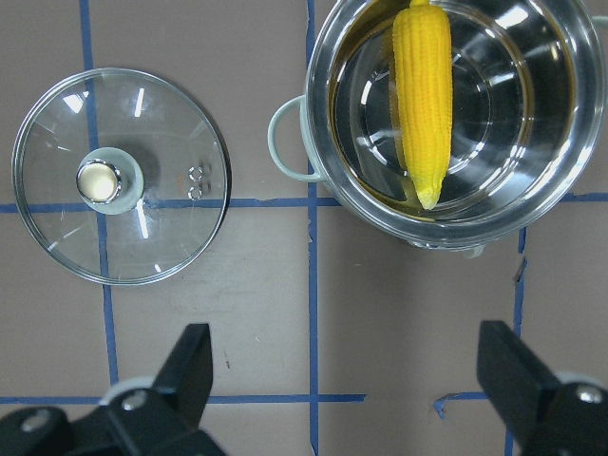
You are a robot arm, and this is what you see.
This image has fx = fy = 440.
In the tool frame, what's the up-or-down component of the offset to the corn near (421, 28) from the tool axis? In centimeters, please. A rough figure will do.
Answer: up 16 cm
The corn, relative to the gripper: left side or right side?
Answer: right
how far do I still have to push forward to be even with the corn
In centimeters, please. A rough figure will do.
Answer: 27 cm
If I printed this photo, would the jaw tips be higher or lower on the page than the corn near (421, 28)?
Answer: lower
